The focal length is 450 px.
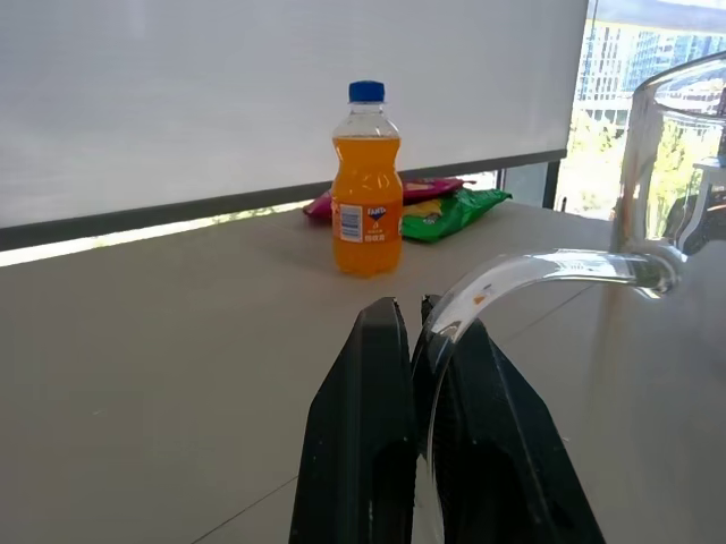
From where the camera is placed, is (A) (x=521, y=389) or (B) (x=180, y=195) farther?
(B) (x=180, y=195)

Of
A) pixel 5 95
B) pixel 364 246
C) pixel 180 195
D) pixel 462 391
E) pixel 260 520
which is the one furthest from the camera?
pixel 180 195

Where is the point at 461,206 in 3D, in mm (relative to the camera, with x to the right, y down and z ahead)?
(116, -85, 541)

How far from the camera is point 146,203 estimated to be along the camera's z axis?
61.8 cm

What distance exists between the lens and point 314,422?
67 millimetres

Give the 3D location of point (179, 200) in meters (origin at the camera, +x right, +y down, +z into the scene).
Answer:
(-0.270, -0.113, 0.648)

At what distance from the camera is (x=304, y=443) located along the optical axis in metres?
0.065

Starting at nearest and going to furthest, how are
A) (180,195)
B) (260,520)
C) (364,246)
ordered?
(260,520) → (364,246) → (180,195)

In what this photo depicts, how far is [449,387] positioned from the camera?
0.069 meters

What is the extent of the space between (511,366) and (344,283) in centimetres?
31.8

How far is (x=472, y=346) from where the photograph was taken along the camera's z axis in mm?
74

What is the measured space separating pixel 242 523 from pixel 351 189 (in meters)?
0.268

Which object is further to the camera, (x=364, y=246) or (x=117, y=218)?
(x=117, y=218)

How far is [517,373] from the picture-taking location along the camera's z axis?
7.0 cm

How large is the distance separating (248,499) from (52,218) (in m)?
0.530

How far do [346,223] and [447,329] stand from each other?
313 mm

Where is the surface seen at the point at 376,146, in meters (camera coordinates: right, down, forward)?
(0.009, -0.108, 0.369)

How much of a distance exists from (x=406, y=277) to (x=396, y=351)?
33.4 centimetres

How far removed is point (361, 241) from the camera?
1.265 feet

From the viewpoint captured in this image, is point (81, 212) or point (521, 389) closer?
point (521, 389)

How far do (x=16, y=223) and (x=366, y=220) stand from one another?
44.5cm

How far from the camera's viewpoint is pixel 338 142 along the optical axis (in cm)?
37.0

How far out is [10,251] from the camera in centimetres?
52.5
